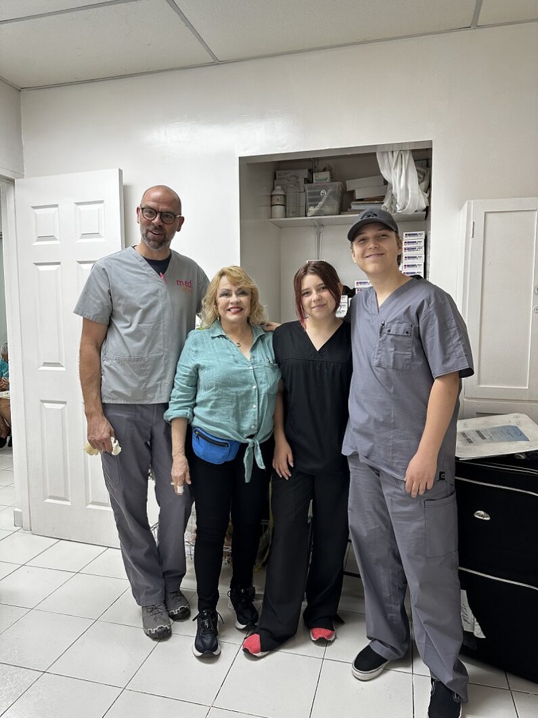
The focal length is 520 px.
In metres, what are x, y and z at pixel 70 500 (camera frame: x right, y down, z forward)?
(-1.13, 0.80, 2.95)

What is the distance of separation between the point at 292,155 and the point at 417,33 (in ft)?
2.46

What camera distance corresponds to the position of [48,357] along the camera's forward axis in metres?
2.90

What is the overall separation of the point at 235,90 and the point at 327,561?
2239mm

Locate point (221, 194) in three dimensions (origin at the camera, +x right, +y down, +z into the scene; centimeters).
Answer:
(-24, -84, 266)

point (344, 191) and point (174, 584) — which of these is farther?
point (344, 191)

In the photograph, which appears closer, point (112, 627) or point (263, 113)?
point (112, 627)

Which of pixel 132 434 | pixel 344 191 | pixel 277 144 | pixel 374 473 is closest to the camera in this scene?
pixel 374 473

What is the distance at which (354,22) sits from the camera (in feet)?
7.23

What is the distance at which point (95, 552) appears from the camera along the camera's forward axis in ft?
9.30

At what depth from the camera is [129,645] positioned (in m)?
2.04

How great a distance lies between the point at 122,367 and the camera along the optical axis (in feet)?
6.88

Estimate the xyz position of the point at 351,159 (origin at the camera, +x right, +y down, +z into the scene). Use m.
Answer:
(0.54, -1.29, 3.37)

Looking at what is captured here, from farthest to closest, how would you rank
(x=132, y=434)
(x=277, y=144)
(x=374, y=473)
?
(x=277, y=144) > (x=132, y=434) > (x=374, y=473)

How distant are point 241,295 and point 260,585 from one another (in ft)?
4.67

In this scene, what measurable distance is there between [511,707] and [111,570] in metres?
1.85

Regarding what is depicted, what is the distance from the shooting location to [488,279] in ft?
7.14

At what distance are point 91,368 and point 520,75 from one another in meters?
2.21

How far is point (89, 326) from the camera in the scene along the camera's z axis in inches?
82.6

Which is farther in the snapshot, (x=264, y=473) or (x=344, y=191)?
(x=344, y=191)

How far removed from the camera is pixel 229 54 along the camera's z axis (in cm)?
249

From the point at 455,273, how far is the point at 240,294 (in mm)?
1064

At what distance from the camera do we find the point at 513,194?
2275 millimetres
